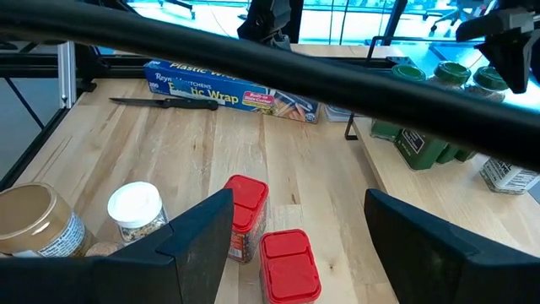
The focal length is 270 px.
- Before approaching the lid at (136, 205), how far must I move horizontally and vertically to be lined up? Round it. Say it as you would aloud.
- left: five inches / down: three inches
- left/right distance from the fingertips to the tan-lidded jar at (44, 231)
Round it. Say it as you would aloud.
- left: eight inches
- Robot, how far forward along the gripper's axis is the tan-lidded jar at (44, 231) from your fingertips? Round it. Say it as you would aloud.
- four inches
